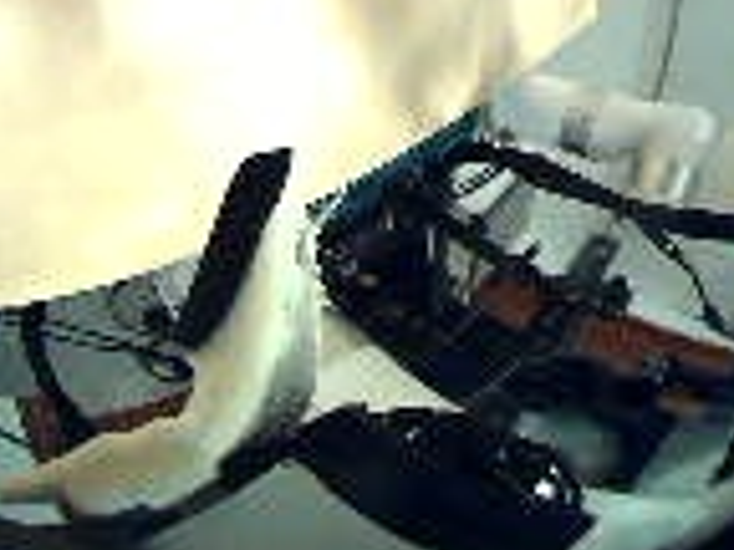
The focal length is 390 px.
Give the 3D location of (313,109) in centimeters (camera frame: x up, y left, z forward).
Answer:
(11.4, 3.8, 27.0)

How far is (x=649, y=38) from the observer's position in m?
0.938

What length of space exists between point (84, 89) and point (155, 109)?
0.141 ft

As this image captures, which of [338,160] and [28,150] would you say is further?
[338,160]

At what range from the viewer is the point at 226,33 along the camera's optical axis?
0.184m

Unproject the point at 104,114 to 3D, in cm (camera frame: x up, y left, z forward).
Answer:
(6.4, 13.9, 17.7)

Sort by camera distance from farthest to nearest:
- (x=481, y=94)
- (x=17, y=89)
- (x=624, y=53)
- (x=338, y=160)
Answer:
(x=624, y=53)
(x=481, y=94)
(x=338, y=160)
(x=17, y=89)

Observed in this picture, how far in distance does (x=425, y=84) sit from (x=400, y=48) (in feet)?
0.206

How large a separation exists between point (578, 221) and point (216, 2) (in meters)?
1.716

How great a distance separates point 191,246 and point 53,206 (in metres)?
0.103

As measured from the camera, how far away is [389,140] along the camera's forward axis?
358mm

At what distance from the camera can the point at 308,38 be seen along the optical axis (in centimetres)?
22.2

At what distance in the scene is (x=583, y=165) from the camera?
1.376 metres

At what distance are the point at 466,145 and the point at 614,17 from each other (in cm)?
88.7

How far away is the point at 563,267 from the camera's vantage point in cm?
182.6

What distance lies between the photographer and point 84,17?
0.131 m

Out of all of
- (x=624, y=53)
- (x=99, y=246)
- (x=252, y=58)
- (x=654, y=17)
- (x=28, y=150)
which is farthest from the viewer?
(x=624, y=53)

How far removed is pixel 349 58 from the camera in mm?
257

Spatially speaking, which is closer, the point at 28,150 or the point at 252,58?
the point at 28,150

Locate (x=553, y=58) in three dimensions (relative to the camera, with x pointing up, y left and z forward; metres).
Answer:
(0.633, -0.667, 1.175)

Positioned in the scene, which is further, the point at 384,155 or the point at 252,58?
the point at 384,155

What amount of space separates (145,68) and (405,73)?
0.726 feet

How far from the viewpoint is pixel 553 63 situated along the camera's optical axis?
1191 mm
